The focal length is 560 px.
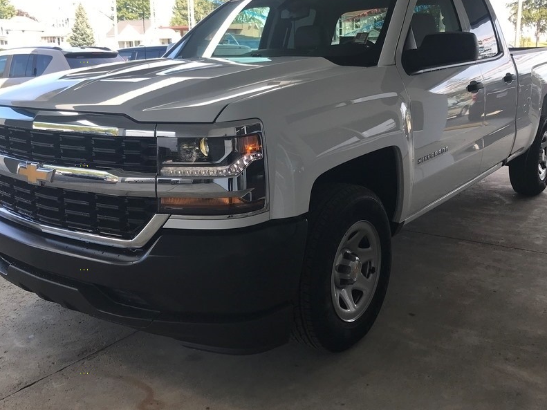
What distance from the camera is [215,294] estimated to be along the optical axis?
2.14 metres

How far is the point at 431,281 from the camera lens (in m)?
3.73

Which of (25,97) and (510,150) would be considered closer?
(25,97)

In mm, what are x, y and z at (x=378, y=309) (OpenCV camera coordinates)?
(570, 565, 3027)

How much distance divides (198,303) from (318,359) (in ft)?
3.07

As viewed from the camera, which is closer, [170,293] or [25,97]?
[170,293]

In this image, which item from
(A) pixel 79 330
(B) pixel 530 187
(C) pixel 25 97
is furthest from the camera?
(B) pixel 530 187

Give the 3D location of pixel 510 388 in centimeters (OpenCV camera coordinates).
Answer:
(108, 84, 254)

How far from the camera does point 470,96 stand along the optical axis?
3.70 m

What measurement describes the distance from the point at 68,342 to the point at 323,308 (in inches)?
58.0

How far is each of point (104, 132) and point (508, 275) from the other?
289 centimetres

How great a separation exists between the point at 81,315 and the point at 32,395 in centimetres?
81

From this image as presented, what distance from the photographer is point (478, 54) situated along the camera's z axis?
3.51m

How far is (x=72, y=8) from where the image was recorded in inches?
2823

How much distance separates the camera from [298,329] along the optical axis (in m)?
2.54

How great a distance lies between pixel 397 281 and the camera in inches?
147

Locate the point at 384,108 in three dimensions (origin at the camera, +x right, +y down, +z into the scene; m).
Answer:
(0.56, -0.49, 2.79)

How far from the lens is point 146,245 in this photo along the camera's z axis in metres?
2.18

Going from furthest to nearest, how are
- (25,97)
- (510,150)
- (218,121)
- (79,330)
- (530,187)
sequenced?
(530,187), (510,150), (79,330), (25,97), (218,121)

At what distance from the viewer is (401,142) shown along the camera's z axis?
9.59ft

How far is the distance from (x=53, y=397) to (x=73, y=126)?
1.25m

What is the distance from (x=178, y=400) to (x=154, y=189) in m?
1.04
